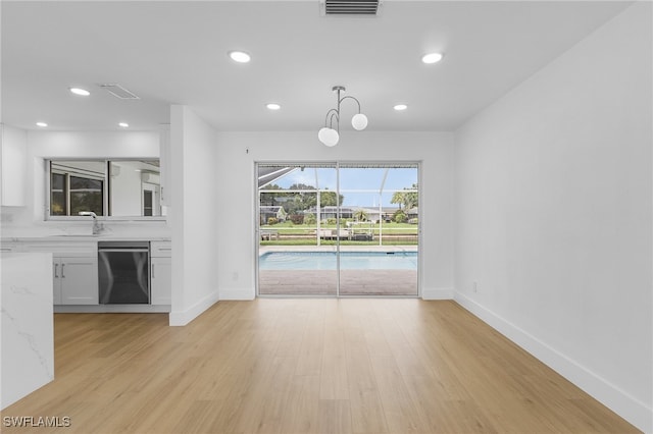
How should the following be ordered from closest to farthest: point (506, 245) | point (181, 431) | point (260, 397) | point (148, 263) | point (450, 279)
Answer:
point (181, 431), point (260, 397), point (506, 245), point (148, 263), point (450, 279)

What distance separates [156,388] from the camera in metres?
2.17

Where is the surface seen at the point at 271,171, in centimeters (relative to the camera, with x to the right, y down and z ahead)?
(-91, -76, 514)

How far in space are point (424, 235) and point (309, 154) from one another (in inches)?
81.7

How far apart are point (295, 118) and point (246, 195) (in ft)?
4.49

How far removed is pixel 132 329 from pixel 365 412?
2.77 meters

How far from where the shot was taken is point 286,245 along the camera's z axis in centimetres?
632

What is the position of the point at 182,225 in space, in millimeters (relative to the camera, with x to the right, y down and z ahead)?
(-1623, 98, 3453)

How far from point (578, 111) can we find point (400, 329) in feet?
8.13

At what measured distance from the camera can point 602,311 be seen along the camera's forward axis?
2021 mm

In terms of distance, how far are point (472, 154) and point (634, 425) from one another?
9.62 ft

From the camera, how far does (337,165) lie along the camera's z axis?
4.63m

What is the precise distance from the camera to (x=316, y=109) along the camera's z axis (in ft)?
11.7

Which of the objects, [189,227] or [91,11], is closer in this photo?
[91,11]

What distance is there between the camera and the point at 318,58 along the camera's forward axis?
94.8 inches

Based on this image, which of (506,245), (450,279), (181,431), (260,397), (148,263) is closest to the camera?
(181,431)

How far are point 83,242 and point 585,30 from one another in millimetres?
5378

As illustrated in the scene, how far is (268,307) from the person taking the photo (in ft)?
13.6

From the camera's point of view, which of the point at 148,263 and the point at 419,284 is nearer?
the point at 148,263

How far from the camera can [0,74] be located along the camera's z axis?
271 cm

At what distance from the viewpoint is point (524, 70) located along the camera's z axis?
263 centimetres

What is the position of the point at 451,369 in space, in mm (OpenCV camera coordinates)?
(986, 1204, 2424)

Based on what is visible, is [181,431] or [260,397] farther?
[260,397]
